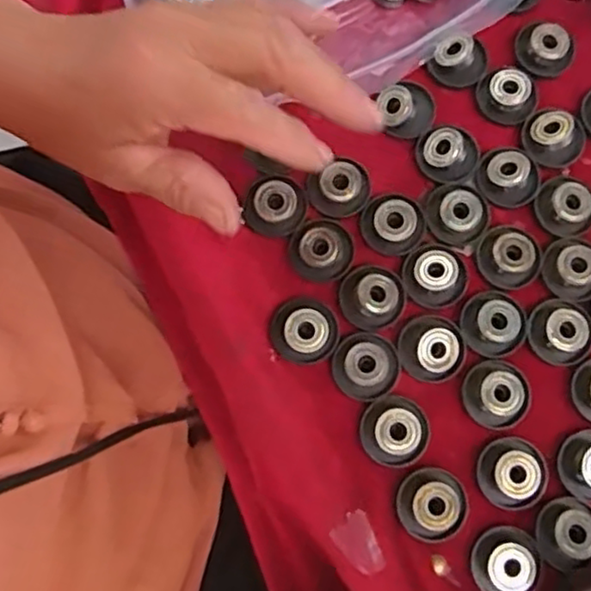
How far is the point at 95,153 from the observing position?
0.877 ft

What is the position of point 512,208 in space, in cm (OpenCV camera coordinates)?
(11.4, -4.6, 35.0)

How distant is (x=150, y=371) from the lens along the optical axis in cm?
43.6

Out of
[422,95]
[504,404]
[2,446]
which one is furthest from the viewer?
[422,95]

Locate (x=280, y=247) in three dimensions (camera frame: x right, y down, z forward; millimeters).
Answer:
(-8, -25, 350)

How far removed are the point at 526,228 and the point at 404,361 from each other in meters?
0.096

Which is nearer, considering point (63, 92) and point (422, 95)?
point (63, 92)

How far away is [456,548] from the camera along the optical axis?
1.047ft

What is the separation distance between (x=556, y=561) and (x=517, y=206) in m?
0.175

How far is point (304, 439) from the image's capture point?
0.335 metres

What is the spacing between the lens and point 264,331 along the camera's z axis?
0.344m

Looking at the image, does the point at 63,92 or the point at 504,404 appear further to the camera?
the point at 504,404

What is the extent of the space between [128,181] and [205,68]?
0.055 meters

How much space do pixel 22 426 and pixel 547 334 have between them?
0.246m

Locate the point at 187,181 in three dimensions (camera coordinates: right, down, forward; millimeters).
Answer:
(-42, -44, 266)

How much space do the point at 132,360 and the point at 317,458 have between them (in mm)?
153

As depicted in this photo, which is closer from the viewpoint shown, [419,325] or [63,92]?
[63,92]

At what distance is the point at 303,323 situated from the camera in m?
0.333

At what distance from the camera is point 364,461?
32.5cm

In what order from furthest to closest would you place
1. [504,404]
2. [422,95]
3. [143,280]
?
[143,280]
[422,95]
[504,404]

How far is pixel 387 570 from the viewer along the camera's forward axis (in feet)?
1.042

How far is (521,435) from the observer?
32.8cm

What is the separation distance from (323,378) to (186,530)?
158 mm
